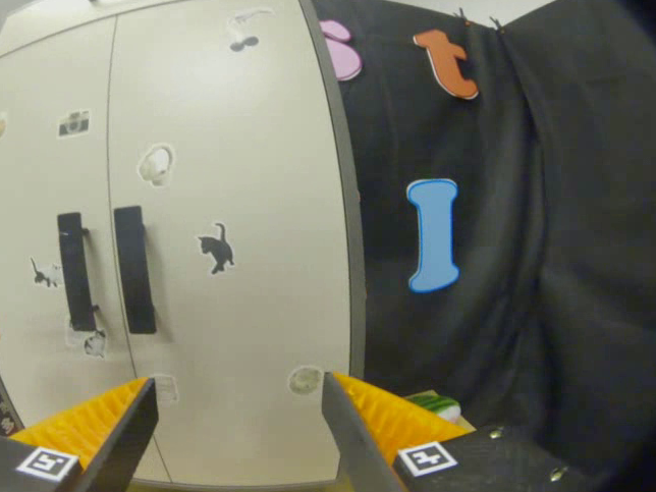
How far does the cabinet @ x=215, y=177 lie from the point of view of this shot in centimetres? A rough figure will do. 31
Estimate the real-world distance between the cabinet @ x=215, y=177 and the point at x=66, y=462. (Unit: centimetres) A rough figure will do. 31
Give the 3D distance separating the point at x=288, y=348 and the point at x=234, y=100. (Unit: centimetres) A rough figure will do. 31
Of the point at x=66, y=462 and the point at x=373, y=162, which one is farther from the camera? point at x=373, y=162
